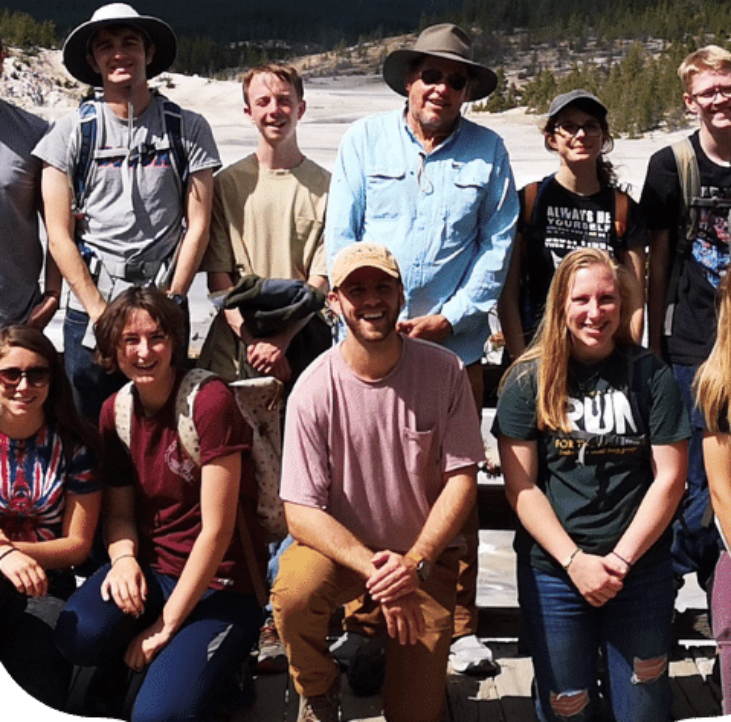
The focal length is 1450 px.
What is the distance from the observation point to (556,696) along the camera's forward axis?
14.3ft

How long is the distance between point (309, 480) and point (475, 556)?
2.36ft

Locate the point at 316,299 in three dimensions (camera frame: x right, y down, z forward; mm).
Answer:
(-146, -183, 4349)

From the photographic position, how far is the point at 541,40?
4.76 m

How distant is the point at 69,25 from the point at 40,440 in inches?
49.8

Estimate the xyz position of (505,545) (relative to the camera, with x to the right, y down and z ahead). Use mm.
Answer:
(470, 617, 4870)

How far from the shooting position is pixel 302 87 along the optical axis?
14.4 ft

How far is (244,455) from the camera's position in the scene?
4275 millimetres

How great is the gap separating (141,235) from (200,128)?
0.37m

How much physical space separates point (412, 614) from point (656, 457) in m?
0.83

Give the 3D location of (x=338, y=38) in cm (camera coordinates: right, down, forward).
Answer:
(-9, -106, 475)

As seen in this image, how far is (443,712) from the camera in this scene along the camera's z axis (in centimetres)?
447

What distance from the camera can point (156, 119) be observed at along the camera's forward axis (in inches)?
171

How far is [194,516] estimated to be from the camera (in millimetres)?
4282

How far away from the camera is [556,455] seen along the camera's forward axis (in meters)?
4.16

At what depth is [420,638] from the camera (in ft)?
13.9

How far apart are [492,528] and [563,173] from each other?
4.01 feet

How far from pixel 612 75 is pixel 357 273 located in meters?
1.31
